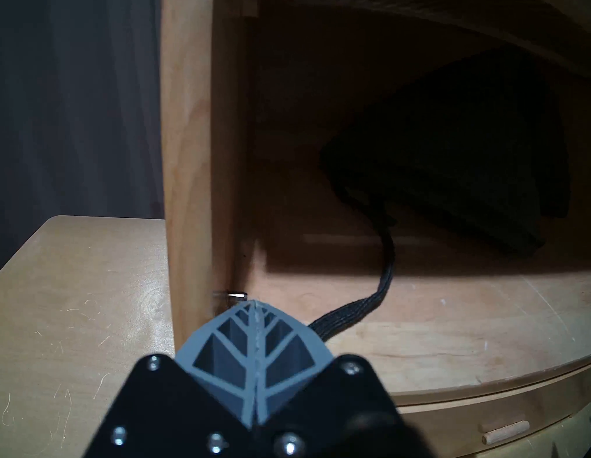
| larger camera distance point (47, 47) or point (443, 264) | point (47, 47) |
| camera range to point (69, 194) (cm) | 93.4 |
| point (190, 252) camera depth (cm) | 8.4 |
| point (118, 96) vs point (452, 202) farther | point (118, 96) |
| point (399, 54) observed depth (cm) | 35.1 |
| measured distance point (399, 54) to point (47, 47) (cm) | 99.1 |
